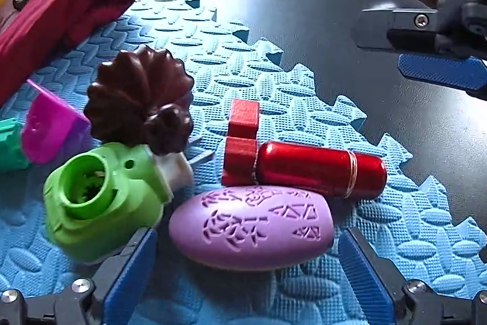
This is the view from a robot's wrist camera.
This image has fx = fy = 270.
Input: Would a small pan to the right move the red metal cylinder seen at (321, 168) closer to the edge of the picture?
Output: No.
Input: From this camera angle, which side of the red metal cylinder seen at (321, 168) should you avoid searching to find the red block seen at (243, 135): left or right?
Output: Right.
